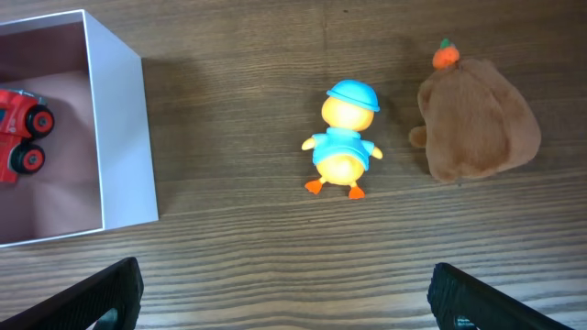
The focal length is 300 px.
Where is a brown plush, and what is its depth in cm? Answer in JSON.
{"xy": [480, 133], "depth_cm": 24.3}
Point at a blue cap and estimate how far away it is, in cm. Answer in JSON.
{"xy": [353, 92], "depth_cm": 28.0}
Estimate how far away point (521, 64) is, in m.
0.33
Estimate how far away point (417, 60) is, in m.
0.33
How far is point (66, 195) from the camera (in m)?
0.33
